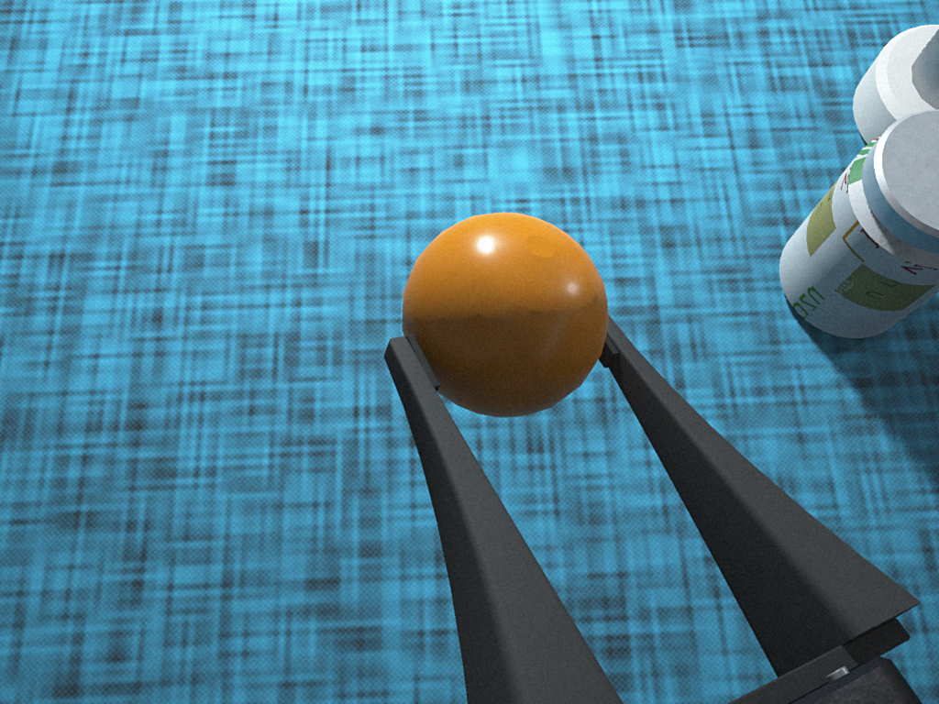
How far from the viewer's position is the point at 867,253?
0.352 meters

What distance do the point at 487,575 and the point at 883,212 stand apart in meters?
0.249

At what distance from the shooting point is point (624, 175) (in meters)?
0.453

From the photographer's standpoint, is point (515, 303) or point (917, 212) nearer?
point (515, 303)

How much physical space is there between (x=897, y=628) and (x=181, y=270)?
36.1 cm

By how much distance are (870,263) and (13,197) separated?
0.434m

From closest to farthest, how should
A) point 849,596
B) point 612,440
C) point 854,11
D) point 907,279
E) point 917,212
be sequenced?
point 849,596 < point 917,212 < point 907,279 < point 612,440 < point 854,11

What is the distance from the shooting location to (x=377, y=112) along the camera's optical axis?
466 mm

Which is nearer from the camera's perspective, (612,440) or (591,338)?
(591,338)

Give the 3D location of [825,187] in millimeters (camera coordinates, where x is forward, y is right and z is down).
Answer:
(452, 197, -91)

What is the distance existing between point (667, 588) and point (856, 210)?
0.187 metres

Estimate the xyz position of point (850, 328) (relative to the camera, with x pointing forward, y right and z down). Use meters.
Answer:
(0.405, 0.189, -0.012)

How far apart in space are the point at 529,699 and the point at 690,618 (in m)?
0.237

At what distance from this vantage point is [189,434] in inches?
15.78

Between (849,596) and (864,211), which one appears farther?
(864,211)

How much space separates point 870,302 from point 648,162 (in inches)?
5.61

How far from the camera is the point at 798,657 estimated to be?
0.696 feet

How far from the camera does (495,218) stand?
0.770 feet

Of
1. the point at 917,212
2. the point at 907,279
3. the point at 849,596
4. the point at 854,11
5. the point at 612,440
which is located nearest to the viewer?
the point at 849,596

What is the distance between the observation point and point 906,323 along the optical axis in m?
0.425

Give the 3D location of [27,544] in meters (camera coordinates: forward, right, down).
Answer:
(0.382, -0.206, 0.090)

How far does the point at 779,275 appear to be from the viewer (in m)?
0.427

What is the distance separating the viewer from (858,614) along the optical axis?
20.0cm
